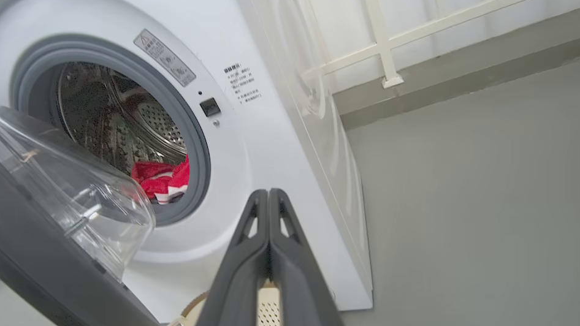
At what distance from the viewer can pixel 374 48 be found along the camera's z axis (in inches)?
41.92

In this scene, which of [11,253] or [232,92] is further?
[232,92]

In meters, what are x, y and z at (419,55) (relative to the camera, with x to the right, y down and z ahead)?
(0.496, -0.416, 1.191)

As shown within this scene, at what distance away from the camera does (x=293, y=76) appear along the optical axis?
0.442 metres

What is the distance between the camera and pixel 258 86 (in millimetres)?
350

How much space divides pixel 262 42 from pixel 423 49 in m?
1.032

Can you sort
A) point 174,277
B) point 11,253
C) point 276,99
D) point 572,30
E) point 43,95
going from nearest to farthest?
point 11,253
point 276,99
point 43,95
point 174,277
point 572,30

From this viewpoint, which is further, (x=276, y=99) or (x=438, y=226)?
(x=438, y=226)

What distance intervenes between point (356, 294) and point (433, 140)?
0.563 meters

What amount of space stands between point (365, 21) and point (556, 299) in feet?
3.063

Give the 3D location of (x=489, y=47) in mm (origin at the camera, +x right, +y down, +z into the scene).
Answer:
(696, -406, 1091)

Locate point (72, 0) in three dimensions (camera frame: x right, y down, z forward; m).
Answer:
(-0.268, -0.201, 0.327)

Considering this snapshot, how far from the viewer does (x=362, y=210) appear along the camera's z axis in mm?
725

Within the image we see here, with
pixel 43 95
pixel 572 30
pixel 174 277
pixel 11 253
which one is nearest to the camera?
pixel 11 253

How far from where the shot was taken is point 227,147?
0.426 meters

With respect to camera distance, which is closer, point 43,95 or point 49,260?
point 49,260

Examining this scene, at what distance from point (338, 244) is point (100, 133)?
1.842 feet

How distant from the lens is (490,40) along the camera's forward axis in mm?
1131

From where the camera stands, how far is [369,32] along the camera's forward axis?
3.569 ft

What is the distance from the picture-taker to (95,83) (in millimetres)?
639

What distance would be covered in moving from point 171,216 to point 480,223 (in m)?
0.607

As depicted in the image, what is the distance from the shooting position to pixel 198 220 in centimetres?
52.3

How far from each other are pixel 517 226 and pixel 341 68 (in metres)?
0.803
